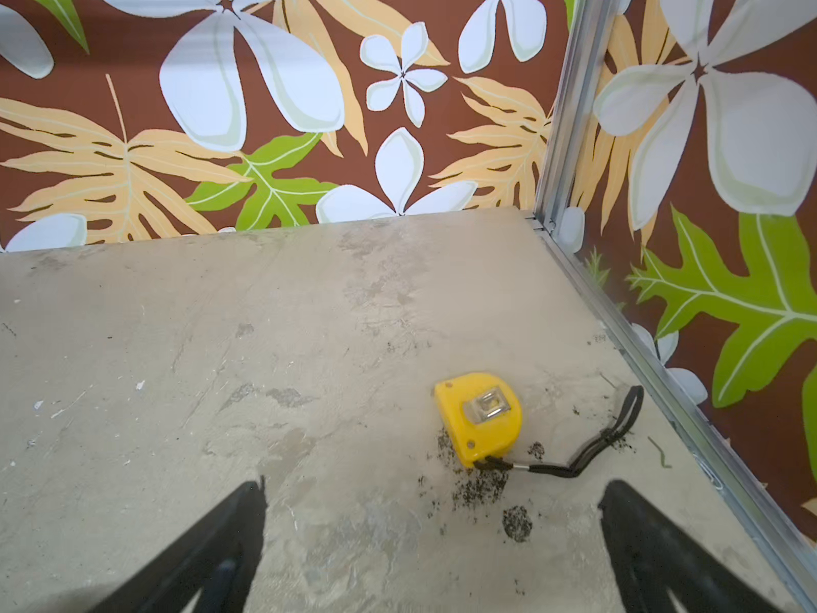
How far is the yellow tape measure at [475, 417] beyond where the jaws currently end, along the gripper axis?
The along-axis distance from the fingertips to the yellow tape measure at [475, 417] works out to 11.8 cm.
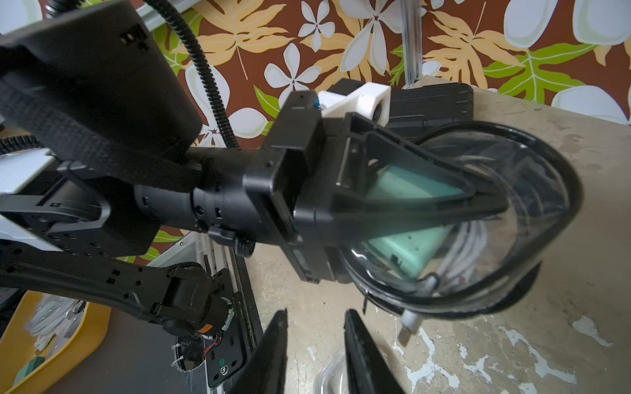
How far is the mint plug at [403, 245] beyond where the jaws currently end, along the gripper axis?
The along-axis distance from the fingertips to the mint plug at [403, 245] works out to 1.6 cm.
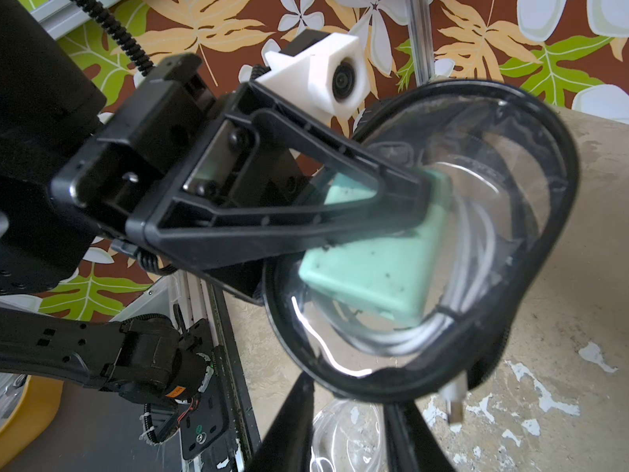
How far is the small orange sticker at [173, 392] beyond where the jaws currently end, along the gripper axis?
The along-axis distance from the fingertips to the small orange sticker at [173, 392] works out to 18.4 cm.
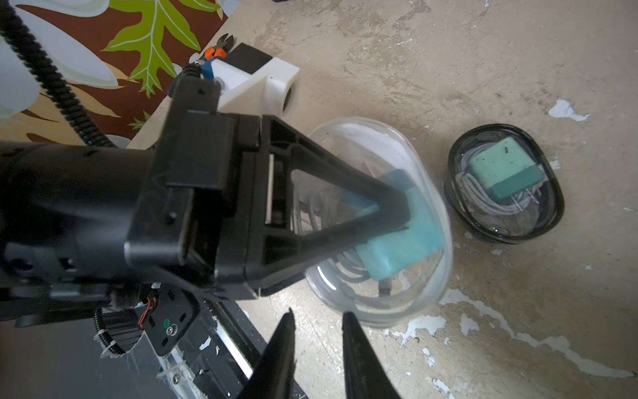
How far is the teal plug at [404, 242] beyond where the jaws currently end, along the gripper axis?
The along-axis distance from the fingertips to the teal plug at [404, 242] works out to 2.7 cm.
